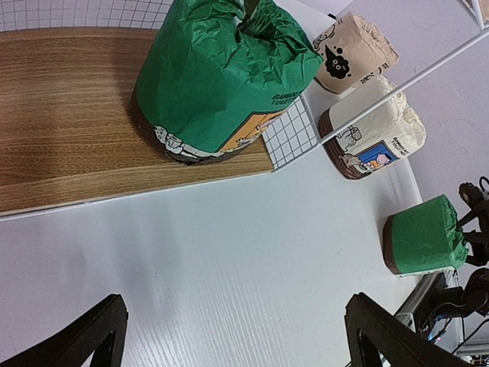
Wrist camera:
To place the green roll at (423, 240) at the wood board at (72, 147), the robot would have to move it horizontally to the left in the image.
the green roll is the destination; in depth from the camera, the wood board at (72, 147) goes farther
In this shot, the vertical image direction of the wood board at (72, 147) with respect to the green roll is up.
